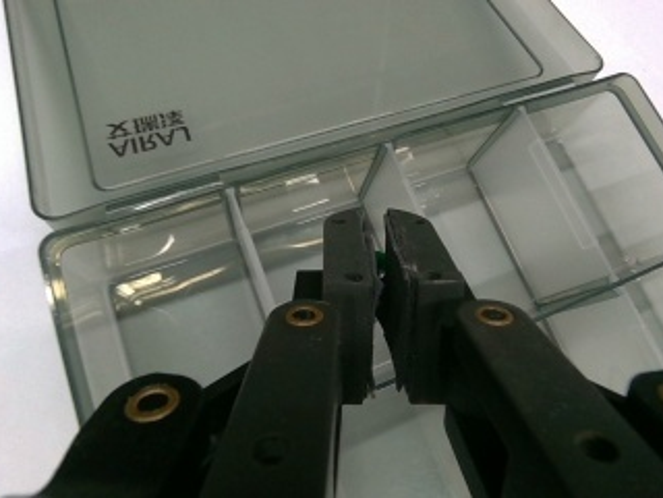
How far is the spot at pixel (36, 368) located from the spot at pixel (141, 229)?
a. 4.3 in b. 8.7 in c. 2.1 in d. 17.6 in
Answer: c
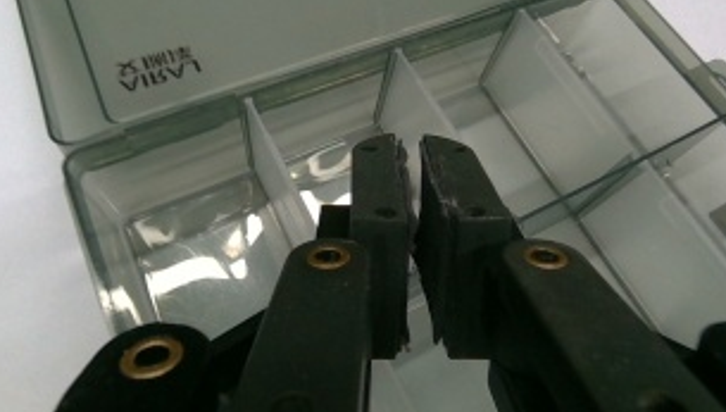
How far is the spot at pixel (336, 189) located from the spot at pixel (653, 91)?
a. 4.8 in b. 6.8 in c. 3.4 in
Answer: a
